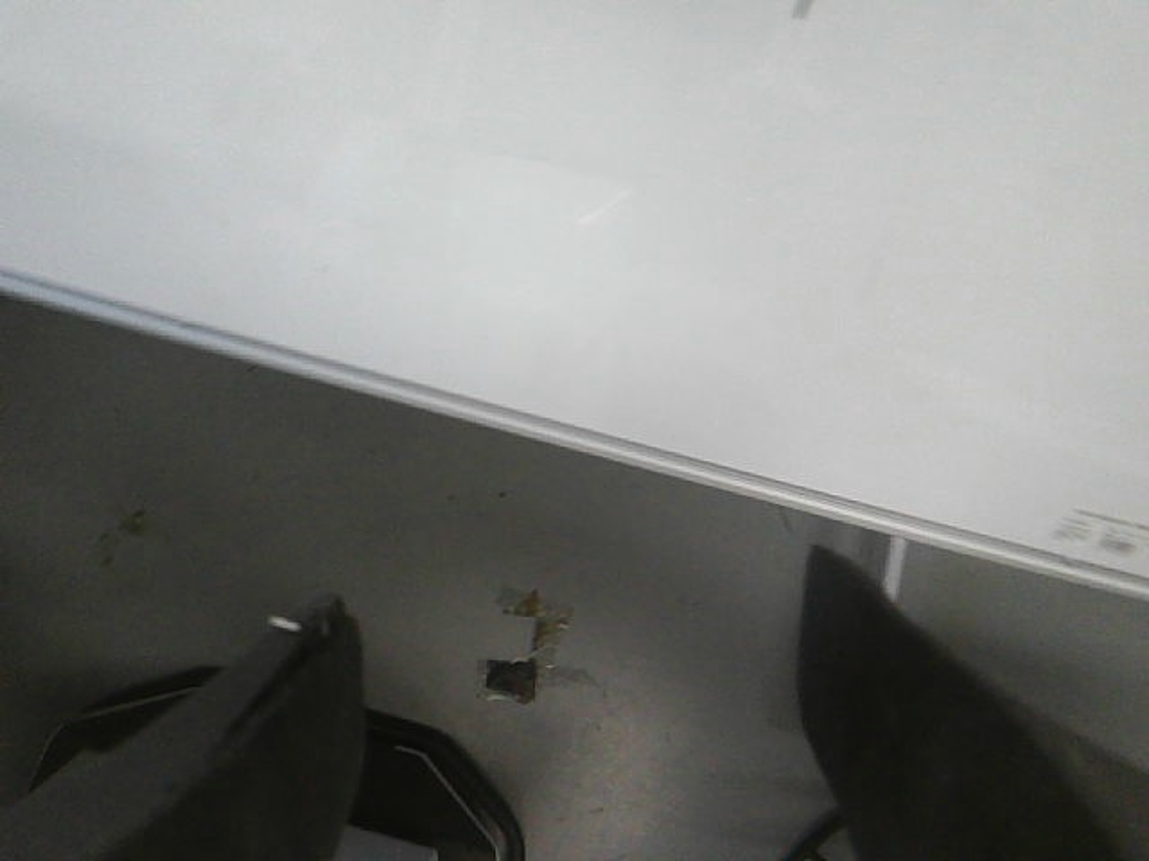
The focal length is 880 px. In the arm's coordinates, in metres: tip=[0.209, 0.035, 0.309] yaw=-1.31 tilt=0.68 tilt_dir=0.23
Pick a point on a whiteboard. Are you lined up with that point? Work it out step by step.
Whiteboard: pixel (808, 255)
Going straight down, the gripper lands at: (572, 698)
Error right in the picture ≈ 0.108 m
Error up in the picture ≈ 0.182 m
Picture right, in the arm's axes = (cos(yaw), sin(yaw)) = (cos(-1.31), sin(-1.31)) = (0.258, -0.966)
Picture up, in the arm's axes = (-sin(yaw), cos(yaw)) = (0.966, 0.258)
Move = error right × picture right + error up × picture up = 0.108 × (0.258, -0.966) + 0.182 × (0.966, 0.258) = (0.204, -0.057) m
Target = tip + move = (0.209, 0.035) + (0.204, -0.057) = (0.413, -0.022) m
Distance to move = √(0.204² + (-0.057)²) = 0.212 m
Lined up (within 0.02 m)? 0.212 ≥ 0.02, so no
